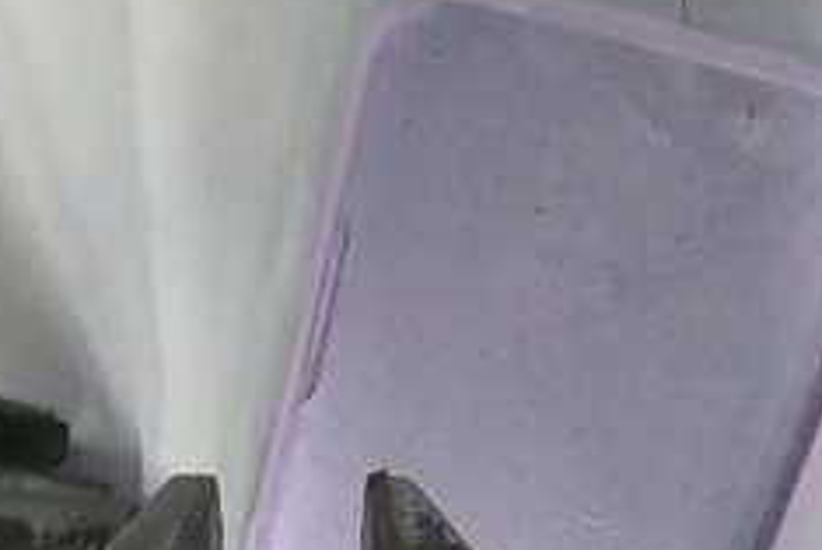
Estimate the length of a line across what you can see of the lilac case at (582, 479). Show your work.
Real size ≈ 7.8 cm
Opposite edges: (283, 404), (792, 532)
Size in pixels = sqrt((792 - 283)^2 + (532 - 404)^2) = 525 px
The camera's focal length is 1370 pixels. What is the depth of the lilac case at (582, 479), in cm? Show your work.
Depth = focal length * real size / size in pixels = 1370 * 7.8 / 525 = 20.4 cm
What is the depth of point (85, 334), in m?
0.231
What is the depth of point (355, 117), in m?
0.200
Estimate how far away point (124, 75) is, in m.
0.214
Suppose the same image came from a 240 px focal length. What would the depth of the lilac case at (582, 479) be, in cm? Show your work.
Depth = focal length * real size / size in pixels = 240 * 7.8 / 525 = 3.6 cm
